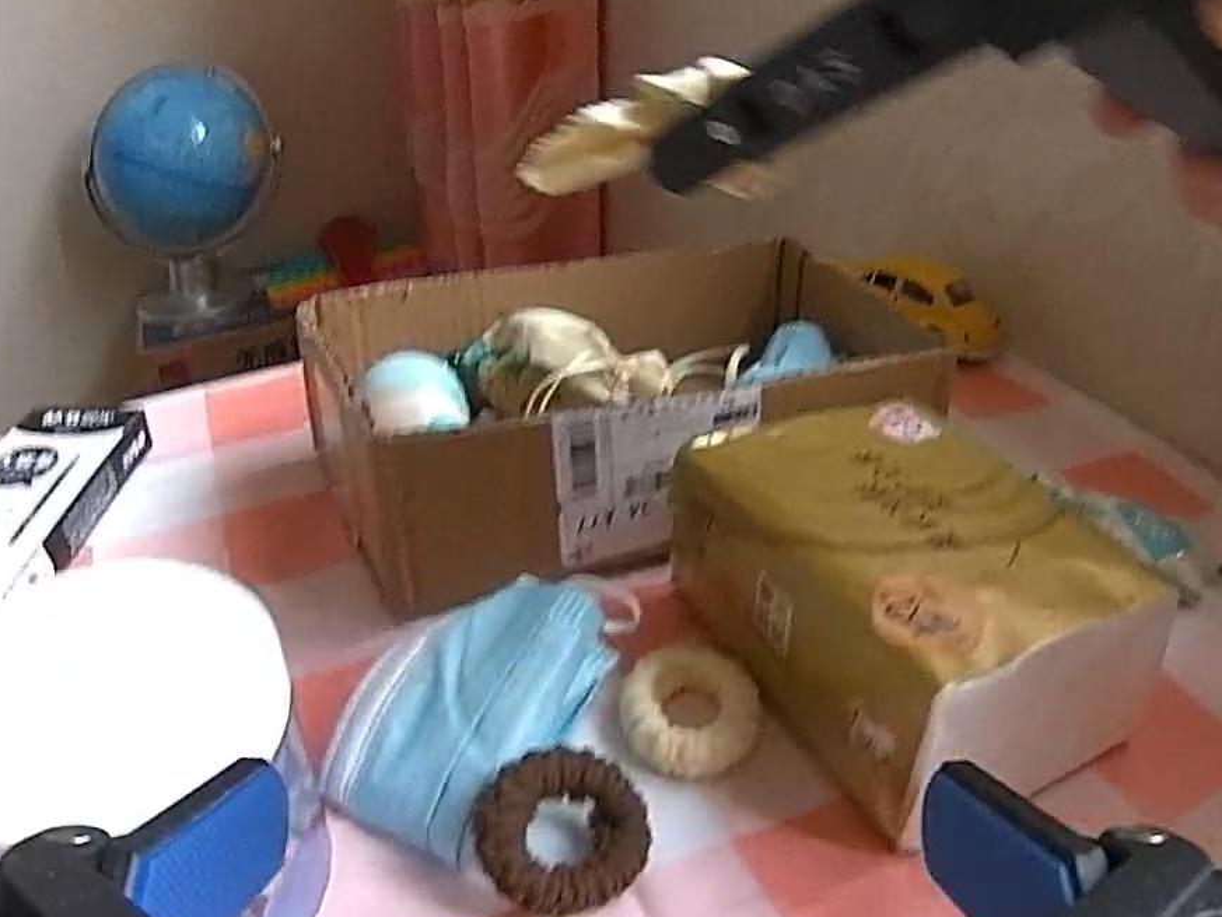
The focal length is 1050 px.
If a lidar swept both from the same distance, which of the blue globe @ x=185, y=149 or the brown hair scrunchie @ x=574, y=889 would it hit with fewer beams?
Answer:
the brown hair scrunchie
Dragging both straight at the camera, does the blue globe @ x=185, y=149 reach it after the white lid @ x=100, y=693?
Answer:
yes
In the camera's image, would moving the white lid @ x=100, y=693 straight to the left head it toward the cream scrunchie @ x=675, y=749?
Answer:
no
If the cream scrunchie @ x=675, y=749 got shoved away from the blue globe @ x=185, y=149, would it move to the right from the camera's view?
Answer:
yes
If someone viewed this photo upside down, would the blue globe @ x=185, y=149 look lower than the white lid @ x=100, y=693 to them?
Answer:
yes
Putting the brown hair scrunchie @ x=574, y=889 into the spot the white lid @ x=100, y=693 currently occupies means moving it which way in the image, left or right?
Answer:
left
